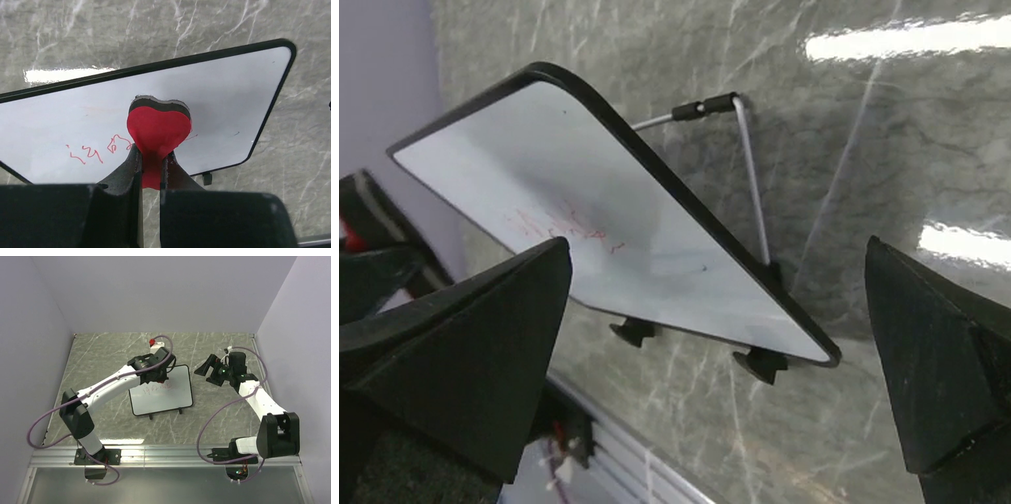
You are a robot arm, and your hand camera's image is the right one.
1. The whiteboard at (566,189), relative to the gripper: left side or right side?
Left, that's it.
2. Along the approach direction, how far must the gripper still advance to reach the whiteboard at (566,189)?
About 7.7 cm along the axis.
